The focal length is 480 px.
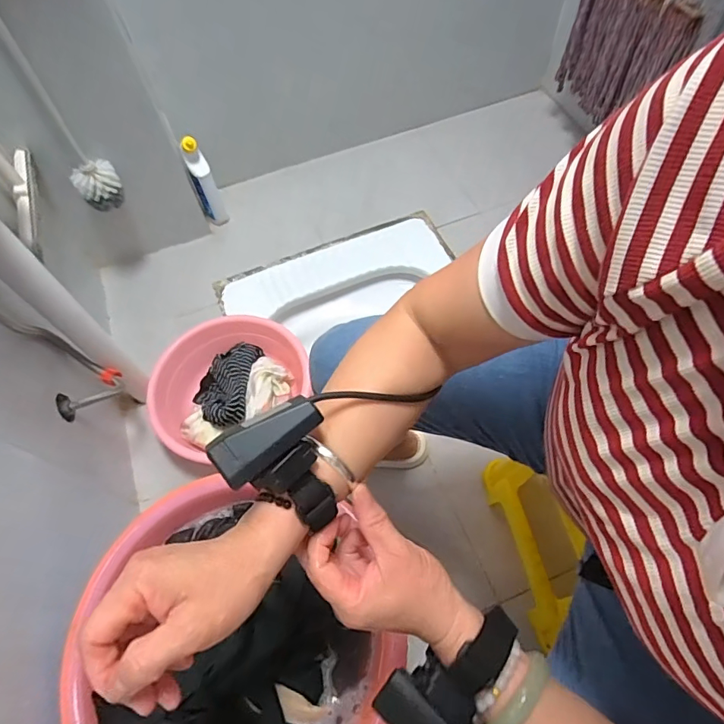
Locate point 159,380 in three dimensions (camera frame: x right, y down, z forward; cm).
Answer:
(-38.2, 3.5, 90.8)

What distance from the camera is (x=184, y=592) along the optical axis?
259mm

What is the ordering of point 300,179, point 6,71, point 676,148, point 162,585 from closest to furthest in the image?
point 676,148
point 162,585
point 6,71
point 300,179

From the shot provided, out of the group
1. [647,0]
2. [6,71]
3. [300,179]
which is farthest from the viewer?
[300,179]

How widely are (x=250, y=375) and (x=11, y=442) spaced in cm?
39.9

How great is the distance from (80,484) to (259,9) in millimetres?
1021

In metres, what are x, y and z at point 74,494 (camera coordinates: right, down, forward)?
(-0.415, 0.191, 0.692)

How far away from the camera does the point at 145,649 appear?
24.4cm

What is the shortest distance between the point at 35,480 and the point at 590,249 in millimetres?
687

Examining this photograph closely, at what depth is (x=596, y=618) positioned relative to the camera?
42.2cm

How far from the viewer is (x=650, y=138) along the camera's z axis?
0.203 m

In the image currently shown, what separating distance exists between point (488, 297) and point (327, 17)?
112.2cm

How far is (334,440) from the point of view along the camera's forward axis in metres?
0.329

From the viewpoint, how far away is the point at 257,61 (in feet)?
3.835

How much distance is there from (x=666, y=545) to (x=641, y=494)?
0.027 metres

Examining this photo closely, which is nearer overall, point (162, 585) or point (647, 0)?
point (162, 585)

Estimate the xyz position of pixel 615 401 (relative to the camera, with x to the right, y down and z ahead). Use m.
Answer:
(0.129, 0.020, 0.245)

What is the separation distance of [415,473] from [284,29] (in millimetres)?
1038

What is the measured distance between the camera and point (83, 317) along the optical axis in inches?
30.39

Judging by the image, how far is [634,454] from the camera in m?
0.244

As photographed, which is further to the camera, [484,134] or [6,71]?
[484,134]

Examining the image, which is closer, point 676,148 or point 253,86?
point 676,148

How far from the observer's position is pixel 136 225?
108.6cm
